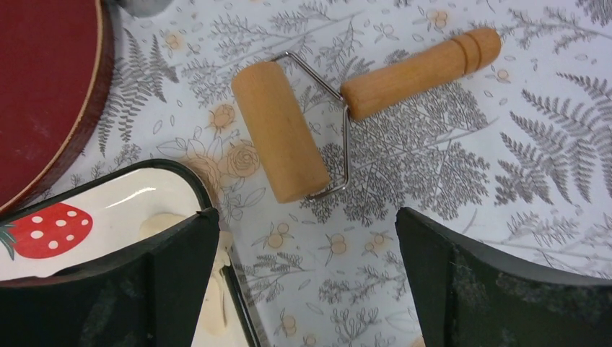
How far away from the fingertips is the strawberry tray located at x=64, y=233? Around 21.8 centimeters, I'd say.
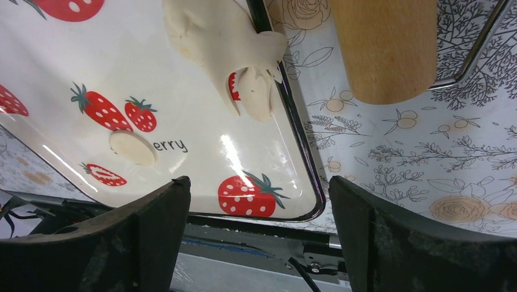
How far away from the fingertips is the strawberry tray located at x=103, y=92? Around 17.8 centimeters, I'd say.
